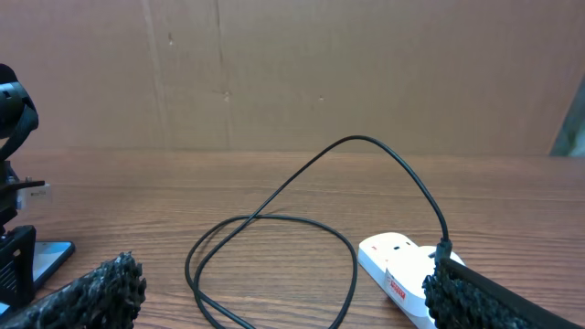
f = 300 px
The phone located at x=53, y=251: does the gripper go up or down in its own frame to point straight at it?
Down
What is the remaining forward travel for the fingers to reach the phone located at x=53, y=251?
Approximately 0.201m
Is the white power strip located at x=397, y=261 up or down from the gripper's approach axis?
Down
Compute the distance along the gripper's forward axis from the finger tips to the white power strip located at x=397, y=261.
Approximately 0.142m
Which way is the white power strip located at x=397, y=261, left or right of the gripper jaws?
Right
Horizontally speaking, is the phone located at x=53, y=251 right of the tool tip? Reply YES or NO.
NO
